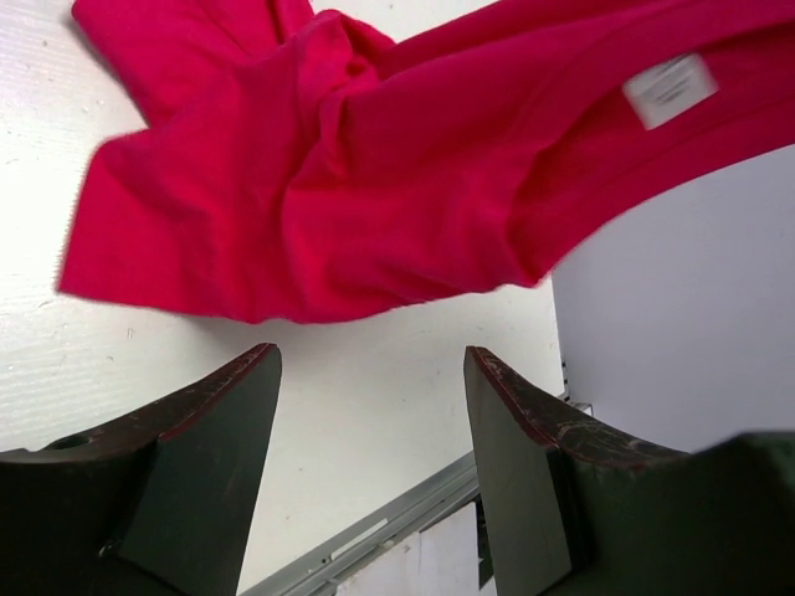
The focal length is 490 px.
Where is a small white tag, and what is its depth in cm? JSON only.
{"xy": [666, 90], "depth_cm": 17.5}
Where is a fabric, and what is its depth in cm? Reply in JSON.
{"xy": [490, 127], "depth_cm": 20.6}
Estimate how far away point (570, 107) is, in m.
0.188
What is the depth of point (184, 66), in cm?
34.4
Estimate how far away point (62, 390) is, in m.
0.282
